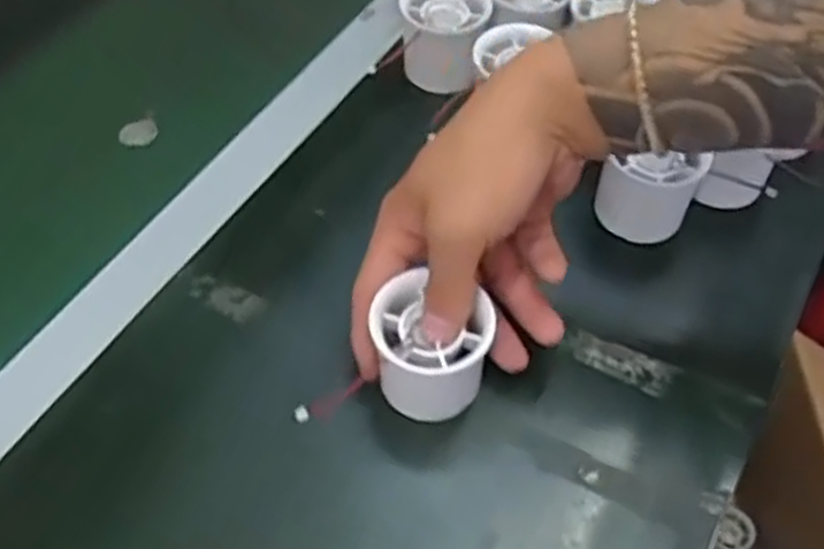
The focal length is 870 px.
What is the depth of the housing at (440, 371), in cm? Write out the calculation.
Edges: (424, 267), (424, 423)
Actual size ≈ 7.5 cm
Size in the image = 423 - 267 = 156 px
Depth = focal length × actual size / size in the image = 870 × 7.5 / 156 = 41.8 cm
